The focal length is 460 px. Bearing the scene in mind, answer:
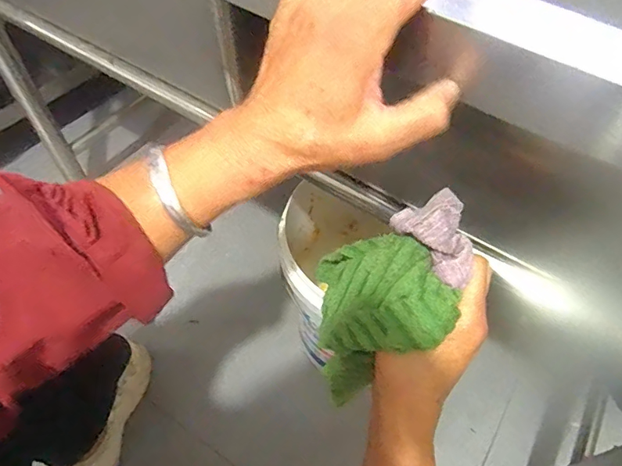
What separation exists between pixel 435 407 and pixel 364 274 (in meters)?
0.104

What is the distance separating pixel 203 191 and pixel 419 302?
0.511ft

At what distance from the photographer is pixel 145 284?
28.6 centimetres

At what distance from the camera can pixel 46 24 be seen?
2.135ft

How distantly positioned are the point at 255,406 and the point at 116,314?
0.667 metres

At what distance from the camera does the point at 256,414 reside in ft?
2.906

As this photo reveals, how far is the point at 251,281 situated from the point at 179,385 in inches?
9.92

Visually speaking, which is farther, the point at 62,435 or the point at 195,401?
the point at 195,401

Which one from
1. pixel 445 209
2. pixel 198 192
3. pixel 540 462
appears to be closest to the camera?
pixel 198 192

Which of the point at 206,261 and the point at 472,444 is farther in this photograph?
the point at 206,261

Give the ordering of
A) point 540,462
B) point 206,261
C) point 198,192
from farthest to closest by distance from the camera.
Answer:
point 206,261, point 540,462, point 198,192

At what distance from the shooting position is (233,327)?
3.227 ft

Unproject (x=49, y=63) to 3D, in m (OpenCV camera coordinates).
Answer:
(-0.608, -0.397, 1.125)

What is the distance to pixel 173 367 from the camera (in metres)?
0.944

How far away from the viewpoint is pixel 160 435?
870 mm

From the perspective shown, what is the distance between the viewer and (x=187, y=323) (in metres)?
0.990

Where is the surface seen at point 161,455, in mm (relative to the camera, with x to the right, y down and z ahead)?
(-266, 399, 847)

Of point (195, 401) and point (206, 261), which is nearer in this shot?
point (195, 401)

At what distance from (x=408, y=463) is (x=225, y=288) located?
30.12 inches

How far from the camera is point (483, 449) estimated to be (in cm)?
83.0

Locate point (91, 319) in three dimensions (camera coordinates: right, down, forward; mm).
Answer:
(-126, 50, 276)

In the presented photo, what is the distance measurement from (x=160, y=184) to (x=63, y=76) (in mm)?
1087

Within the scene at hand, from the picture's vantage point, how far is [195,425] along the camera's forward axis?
88.0 cm
